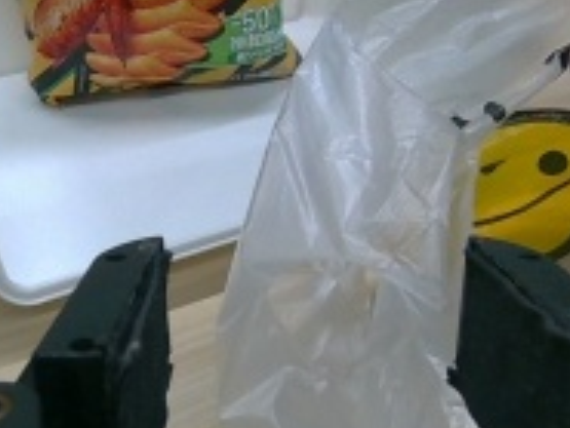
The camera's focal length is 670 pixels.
Looking at this photo, what's the depth of the surface at 374,152, in centimeters? The depth is 16.4 centimeters.
I need the actual distance from the surface at 519,343 to the surface at 44,44, not the on-screen one. In centimeters, please. It comes to 30.0 centimeters.
Which one's further back, the surface at 186,72 or the surface at 285,180? The surface at 186,72 is more distant.
